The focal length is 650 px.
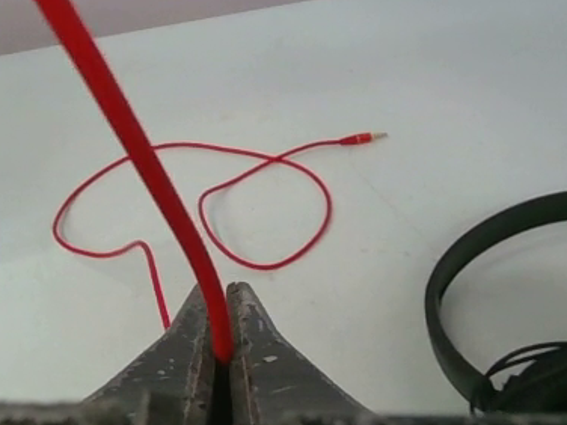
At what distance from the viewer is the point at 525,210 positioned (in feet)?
1.287

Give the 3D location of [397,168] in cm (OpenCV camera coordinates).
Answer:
(8.1, -3.2, 48.1)

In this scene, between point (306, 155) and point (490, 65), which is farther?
point (490, 65)

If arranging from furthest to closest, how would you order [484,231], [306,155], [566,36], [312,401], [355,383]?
[566,36] > [306,155] > [484,231] > [355,383] > [312,401]

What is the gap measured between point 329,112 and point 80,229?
0.735 ft

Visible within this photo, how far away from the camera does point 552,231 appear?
43.7 cm

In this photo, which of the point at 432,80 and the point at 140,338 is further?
the point at 432,80

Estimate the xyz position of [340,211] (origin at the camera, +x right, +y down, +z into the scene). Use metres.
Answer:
(0.037, 0.000, 0.443)

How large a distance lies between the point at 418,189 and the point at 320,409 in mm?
399

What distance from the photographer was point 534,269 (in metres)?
0.412

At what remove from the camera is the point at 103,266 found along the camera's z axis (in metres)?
0.396

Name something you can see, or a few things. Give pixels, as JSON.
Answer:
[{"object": "red cable", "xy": [94, 55]}]

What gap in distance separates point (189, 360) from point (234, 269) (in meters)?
0.304

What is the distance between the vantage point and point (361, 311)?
1.246ft

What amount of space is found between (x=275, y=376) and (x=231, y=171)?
384 mm

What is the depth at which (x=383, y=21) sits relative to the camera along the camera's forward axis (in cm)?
65.1

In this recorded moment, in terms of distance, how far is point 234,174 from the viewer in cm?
46.7

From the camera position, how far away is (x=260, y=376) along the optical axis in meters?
0.089
